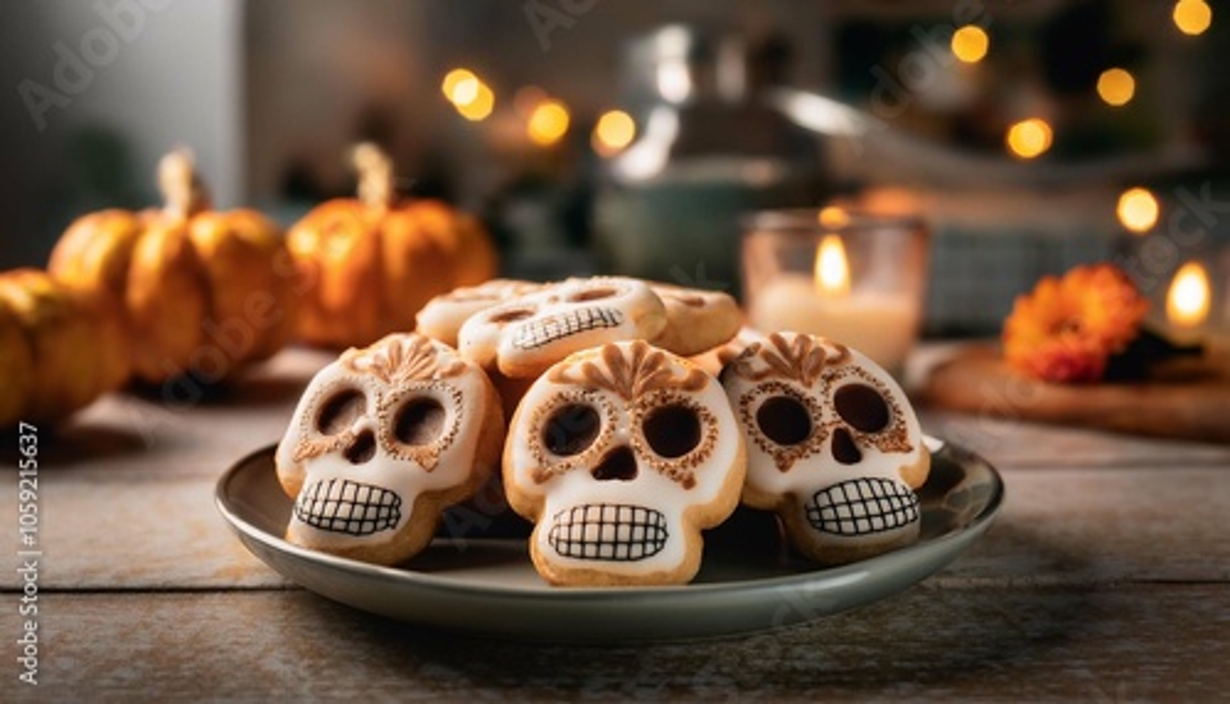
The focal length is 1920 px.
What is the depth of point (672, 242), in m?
1.202
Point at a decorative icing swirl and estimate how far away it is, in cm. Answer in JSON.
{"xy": [630, 372], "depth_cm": 57.2}
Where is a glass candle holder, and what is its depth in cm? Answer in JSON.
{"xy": [840, 276], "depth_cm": 91.1}
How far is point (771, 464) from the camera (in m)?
0.583
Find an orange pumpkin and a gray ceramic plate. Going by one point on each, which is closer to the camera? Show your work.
Orange pumpkin: at (185, 279), depth ≈ 91.6 cm
Gray ceramic plate: at (542, 611), depth ≈ 53.0 cm
Depths: 53.0 < 91.6
Answer: gray ceramic plate
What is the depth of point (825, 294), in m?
0.913
